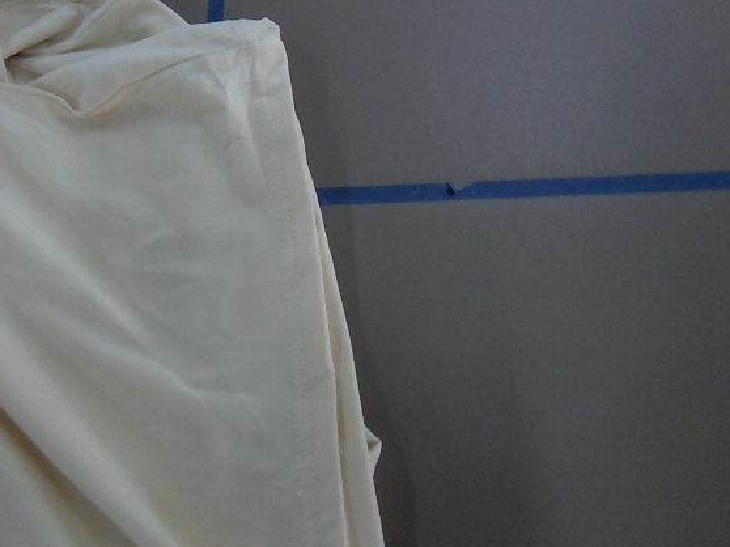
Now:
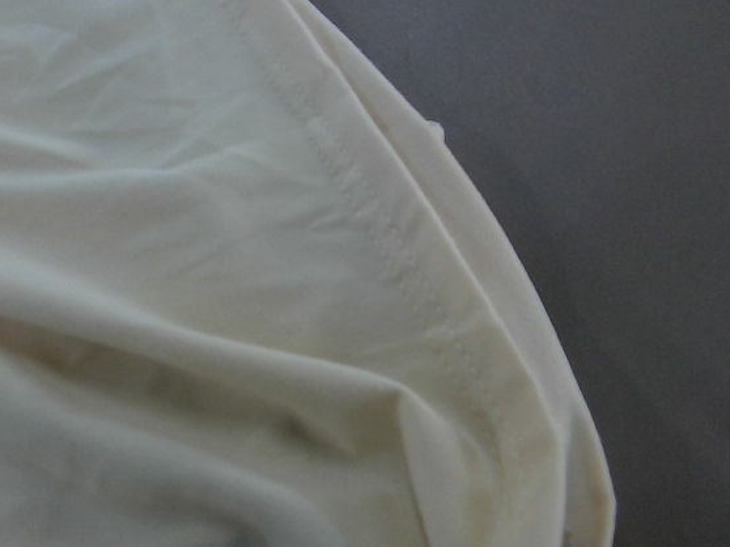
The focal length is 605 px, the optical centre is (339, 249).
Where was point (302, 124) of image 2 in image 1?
[294, 401]
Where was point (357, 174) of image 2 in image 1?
[312, 462]
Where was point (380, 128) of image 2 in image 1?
[341, 435]
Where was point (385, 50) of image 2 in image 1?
[372, 374]
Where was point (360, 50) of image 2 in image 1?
[356, 364]
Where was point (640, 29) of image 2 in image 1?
[535, 456]
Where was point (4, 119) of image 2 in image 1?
[99, 274]
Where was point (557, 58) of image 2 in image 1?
[475, 448]
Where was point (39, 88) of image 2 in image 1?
[133, 262]
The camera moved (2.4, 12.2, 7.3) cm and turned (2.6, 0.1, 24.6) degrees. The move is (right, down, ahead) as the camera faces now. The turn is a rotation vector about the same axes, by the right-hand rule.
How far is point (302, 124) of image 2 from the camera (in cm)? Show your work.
In image 1: (294, 401)
Lens distortion: small
With the camera's turn undone = (294, 401) rotated by (-2.6, -0.1, -24.6) degrees = (366, 435)
Disparity in y = 435 − 124 = 311 px
Pixels from centre = 435 − 249 = 186 px
Depth = (focal length × move down − pixels from centre × move ahead) ÷ disparity = (605 × 12.2 − 186 × 7.3) ÷ 311 = (7381 − 1357.8) ÷ 311 = 6023.2 ÷ 311 = 19.4 cm
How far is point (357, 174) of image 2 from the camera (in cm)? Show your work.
In image 1: (312, 462)
Lens distortion: small
With the camera's turn undone = (312, 462) rotated by (-2.6, -0.1, -24.6) degrees = (409, 484)
Disparity in y = 484 − 174 = 310 px
Pixels from centre = 484 − 249 = 235 px
Depth = (focal length × move down − pixels from centre × move ahead) ÷ disparity = (605 × 12.2 − 235 × 7.3) ÷ 310 = (7381 − 1715.5) ÷ 310 = 5665.5 ÷ 310 = 18.3 cm
